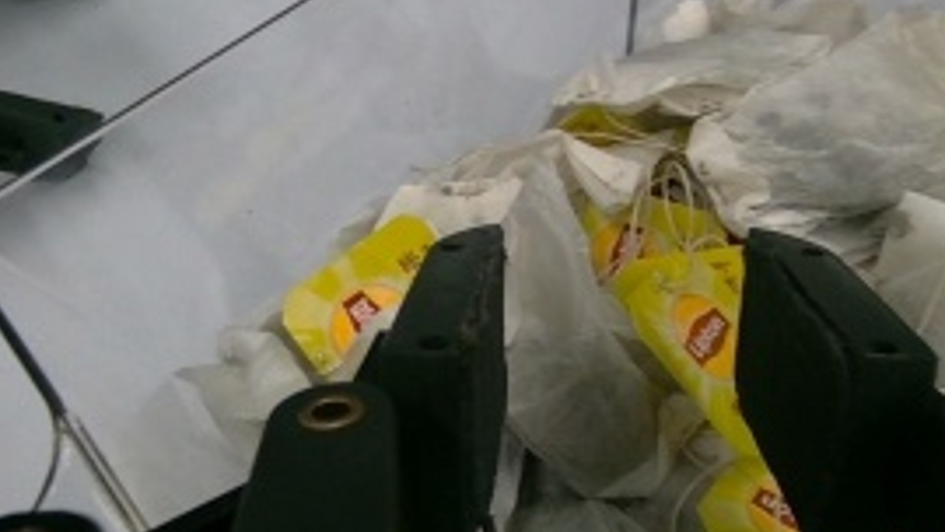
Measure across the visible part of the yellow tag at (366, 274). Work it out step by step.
Real span ≈ 3.0 cm
Endpoints: (300, 344), (418, 219)
Span in pixels = √((418 − 300)² + (344 − 219)²) = 172 px
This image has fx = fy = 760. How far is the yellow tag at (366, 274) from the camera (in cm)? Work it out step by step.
Distance from the camera = focal length × real span ÷ span in pixels = 760 × 3.0 ÷ 172 = 13.3 cm
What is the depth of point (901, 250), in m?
0.13
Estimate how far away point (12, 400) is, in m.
0.19
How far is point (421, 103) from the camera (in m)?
0.24
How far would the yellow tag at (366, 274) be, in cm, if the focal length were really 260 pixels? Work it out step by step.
Distance from the camera = focal length × real span ÷ span in pixels = 260 × 3.0 ÷ 172 = 4.5 cm
